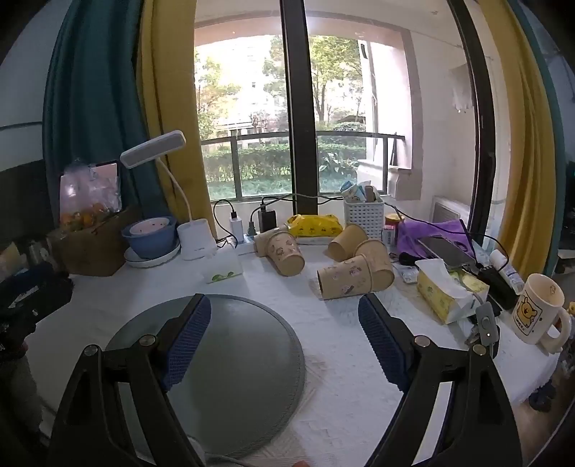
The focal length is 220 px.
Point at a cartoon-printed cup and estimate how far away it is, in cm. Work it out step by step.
Location: (348, 278)
Endpoints: (340, 262), (349, 296)
Size in pixels = √((349 - 340)² + (296 - 262)²) = 35 px
True size ≈ 5.8 cm
Distance = focal length · true size / size in pixels = 220 · 5.8 / 35 = 36.5 cm
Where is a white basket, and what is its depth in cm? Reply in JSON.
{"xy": [366, 214], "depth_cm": 51.7}
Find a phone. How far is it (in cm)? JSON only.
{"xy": [438, 247], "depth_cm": 40.6}
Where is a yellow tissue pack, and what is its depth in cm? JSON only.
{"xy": [302, 224], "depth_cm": 56.5}
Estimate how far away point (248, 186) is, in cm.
207.8
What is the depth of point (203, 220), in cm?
59.1
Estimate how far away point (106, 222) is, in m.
0.441
